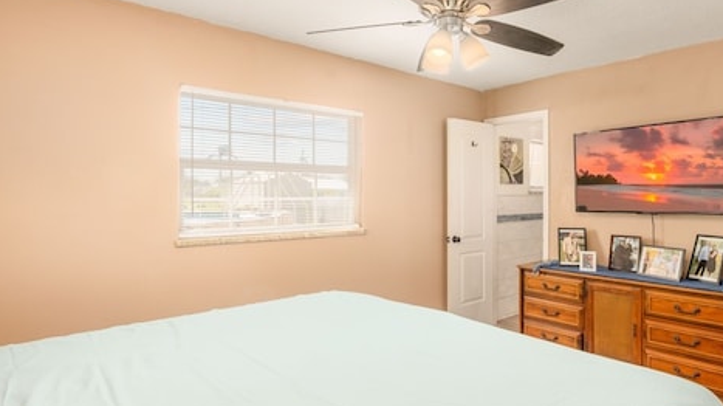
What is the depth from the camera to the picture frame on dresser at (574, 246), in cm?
387.5
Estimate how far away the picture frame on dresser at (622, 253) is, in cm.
360.4
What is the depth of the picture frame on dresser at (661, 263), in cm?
333.6
